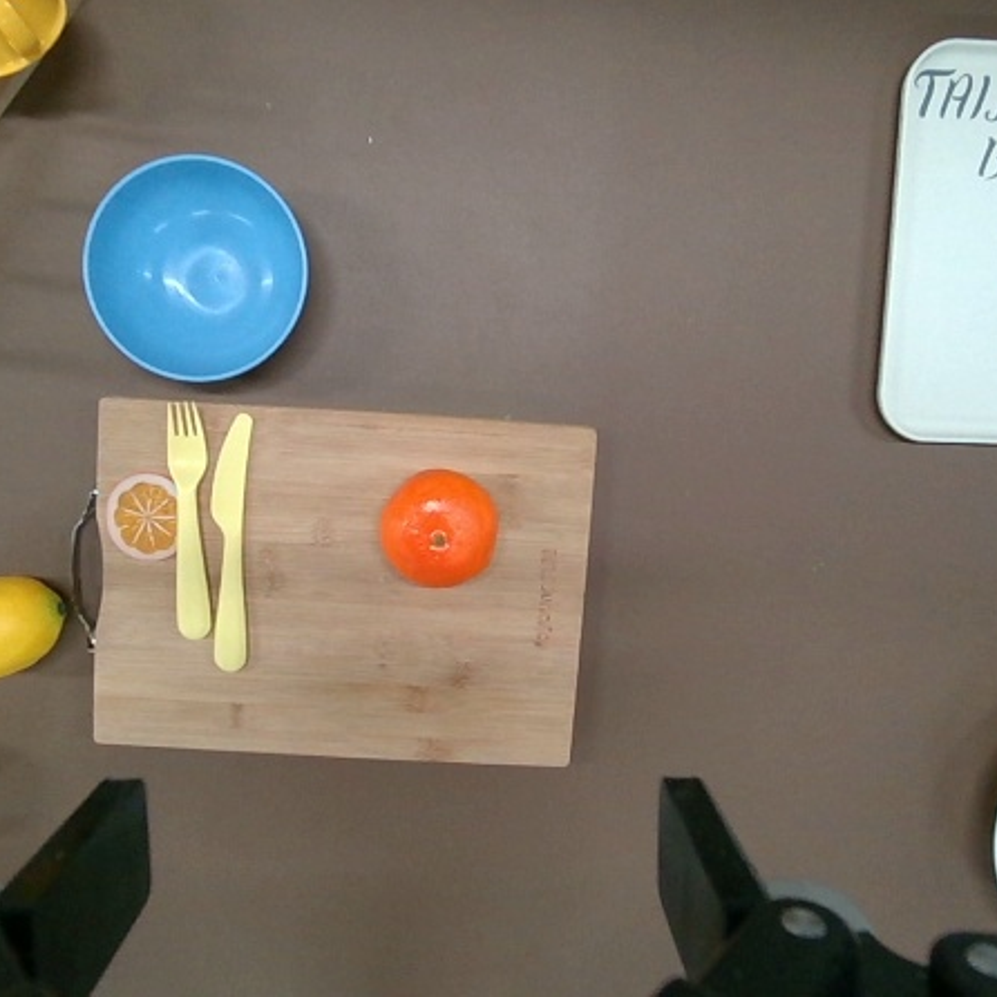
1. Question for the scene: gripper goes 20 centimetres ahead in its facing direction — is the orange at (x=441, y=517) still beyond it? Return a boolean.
true
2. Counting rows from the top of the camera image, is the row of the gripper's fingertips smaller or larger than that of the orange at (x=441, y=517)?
larger
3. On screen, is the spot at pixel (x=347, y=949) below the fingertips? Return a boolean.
true
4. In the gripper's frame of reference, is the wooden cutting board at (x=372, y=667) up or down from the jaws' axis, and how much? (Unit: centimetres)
11.0 centimetres down
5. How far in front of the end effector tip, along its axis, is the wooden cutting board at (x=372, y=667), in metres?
0.419 metres
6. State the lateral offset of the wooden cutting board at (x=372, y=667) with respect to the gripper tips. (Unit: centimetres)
5.1 centimetres to the left
